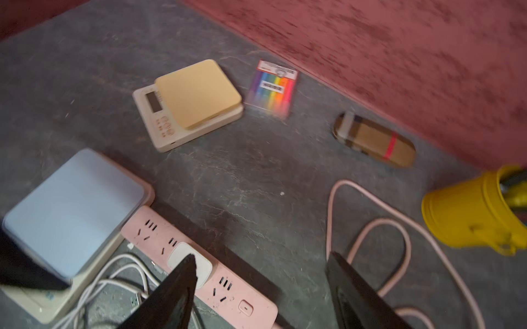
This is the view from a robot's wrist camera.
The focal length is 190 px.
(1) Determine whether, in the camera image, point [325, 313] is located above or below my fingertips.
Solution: Below.
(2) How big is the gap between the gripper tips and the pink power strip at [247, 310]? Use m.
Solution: 0.181 m.
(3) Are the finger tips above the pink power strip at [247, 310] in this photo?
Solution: Yes.
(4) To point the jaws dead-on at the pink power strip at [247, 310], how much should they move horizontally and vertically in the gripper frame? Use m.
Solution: Left 0.016 m, then down 0.168 m.
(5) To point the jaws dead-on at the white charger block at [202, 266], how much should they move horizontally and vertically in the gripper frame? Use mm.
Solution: Left 62 mm, then down 90 mm.
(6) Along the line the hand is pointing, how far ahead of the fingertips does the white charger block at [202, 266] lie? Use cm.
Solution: 6.4 cm.
